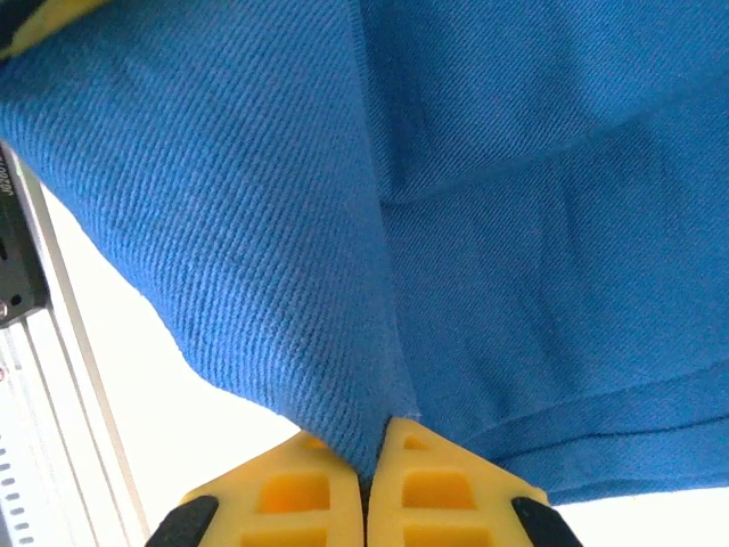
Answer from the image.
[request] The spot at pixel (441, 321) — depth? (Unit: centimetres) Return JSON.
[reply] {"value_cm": 16.4}
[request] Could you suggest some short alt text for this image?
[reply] Yellow gripper fingers pinch a piece of blue fabric above a white surface.
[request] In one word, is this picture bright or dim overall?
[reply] Bright
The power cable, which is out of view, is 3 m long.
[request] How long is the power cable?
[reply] The power cable is 3 m long.
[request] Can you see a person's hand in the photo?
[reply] No, there's no hand visible.
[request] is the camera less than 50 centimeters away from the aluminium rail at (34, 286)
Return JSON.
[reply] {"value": true}
